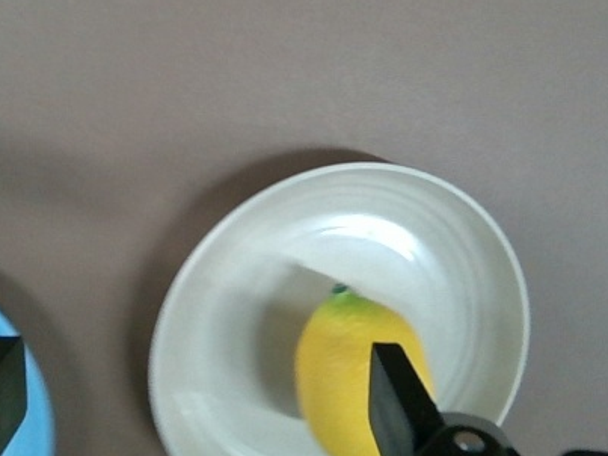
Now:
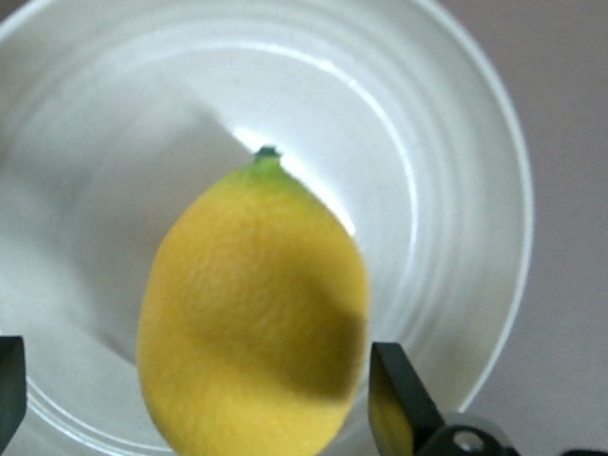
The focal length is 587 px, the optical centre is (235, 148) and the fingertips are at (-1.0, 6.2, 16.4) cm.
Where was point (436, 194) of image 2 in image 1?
[462, 283]
